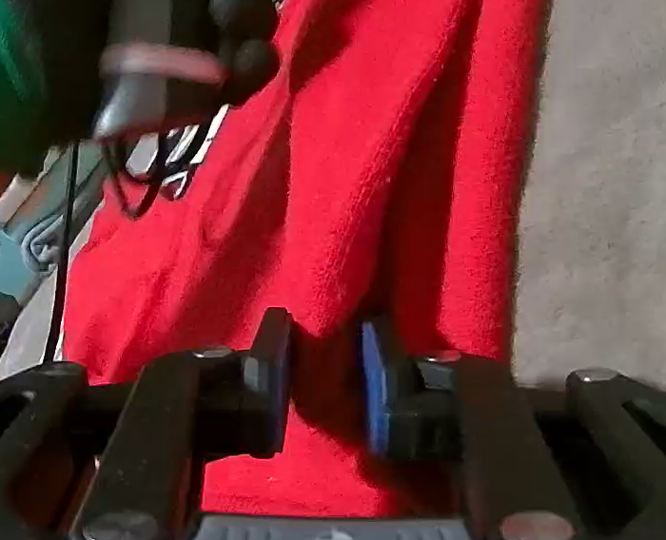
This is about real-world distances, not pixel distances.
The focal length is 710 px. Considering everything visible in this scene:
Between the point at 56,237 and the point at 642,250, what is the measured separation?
69.1 cm

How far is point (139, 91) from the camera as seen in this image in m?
0.216

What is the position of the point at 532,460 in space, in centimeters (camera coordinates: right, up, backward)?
(2.1, -2.1, -7.2)

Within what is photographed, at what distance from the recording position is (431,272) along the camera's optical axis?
6.43 inches

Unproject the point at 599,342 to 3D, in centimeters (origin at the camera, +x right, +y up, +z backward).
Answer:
(4.8, -1.4, -12.2)

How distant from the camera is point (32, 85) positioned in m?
0.211

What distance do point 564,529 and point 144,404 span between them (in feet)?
0.163

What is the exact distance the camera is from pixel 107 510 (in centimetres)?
6.3

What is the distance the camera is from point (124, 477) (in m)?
0.068

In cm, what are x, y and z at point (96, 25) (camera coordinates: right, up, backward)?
(-7.8, 7.9, -21.4)

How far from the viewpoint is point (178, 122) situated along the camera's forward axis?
0.226 meters

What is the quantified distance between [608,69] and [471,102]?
0.037 m

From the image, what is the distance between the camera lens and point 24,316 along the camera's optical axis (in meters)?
0.709

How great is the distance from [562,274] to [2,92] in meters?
0.180

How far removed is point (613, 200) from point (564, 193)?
0.049 feet

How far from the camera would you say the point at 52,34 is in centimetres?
20.7

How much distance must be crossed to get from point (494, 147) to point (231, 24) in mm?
109

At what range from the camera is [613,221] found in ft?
0.436
